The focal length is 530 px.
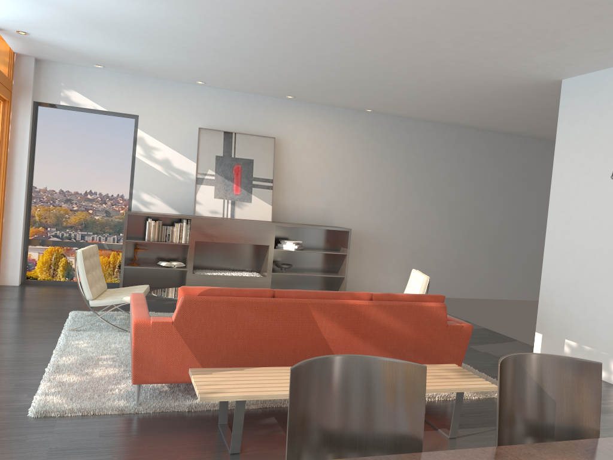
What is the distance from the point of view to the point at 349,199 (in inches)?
357

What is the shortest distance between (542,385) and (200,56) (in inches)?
220

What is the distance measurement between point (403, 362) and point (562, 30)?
395cm

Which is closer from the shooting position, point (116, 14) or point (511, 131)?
point (116, 14)

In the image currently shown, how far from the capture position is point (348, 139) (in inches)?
354

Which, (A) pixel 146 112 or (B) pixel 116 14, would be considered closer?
(B) pixel 116 14

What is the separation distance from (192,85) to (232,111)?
0.71 metres

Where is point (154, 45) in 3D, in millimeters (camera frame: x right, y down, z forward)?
(-1751, -2077, 6124)

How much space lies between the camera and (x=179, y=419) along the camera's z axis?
3.46m

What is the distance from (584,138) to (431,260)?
4.34m

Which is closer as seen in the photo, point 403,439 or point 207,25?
point 403,439

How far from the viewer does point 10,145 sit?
7225 mm

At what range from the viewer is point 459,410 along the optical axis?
3.52 meters

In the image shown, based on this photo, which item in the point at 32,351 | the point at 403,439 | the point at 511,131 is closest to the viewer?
the point at 403,439

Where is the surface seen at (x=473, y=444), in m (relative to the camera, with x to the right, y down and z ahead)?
(1.09, 1.43, 3.47)

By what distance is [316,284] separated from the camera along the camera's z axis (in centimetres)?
880

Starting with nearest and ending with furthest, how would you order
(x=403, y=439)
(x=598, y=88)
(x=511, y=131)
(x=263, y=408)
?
(x=403, y=439) → (x=263, y=408) → (x=598, y=88) → (x=511, y=131)

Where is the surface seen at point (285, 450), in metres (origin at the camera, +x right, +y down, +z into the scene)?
(-0.13, 1.34, 3.16)

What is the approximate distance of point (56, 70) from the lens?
747 centimetres

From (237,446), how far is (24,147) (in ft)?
19.5

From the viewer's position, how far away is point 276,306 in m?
3.65

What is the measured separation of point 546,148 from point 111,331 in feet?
28.6

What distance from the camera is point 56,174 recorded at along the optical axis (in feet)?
25.0
